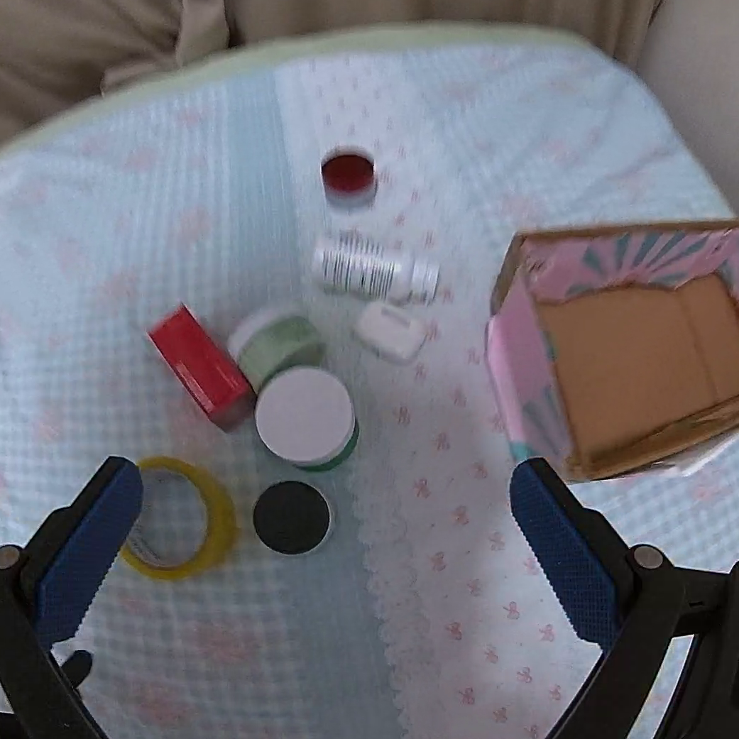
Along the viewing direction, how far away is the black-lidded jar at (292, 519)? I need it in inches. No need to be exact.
It's about 11 in away.
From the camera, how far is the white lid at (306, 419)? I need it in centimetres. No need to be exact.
Around 29 cm.
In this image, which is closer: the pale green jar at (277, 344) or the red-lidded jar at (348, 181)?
The pale green jar is closer.
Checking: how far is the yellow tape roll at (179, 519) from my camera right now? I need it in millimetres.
Somewhere near 317 mm.
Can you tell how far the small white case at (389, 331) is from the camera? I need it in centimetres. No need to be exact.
About 35 cm from the camera.
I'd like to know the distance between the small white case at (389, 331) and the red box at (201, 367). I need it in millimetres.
I get 154 mm.
